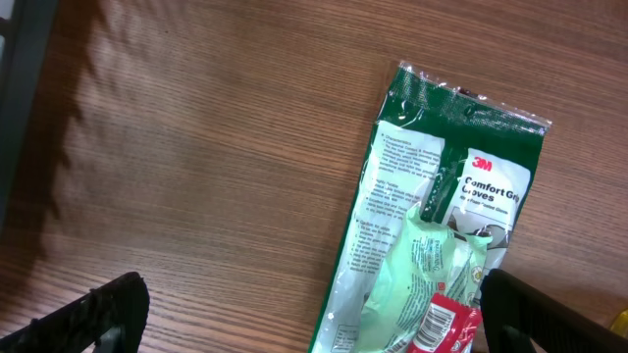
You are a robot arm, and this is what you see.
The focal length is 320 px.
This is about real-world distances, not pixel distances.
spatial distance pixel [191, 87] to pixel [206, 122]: 29 mm.
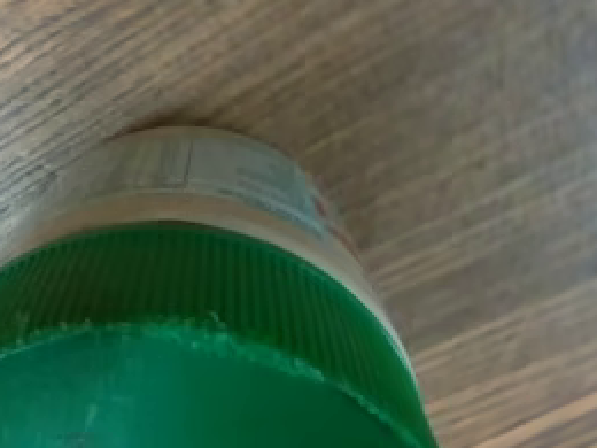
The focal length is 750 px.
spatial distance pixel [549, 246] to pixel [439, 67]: 43 mm.
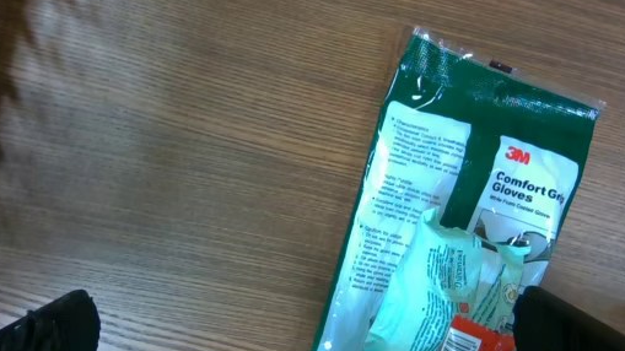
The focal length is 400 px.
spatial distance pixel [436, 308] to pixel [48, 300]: 229 mm.
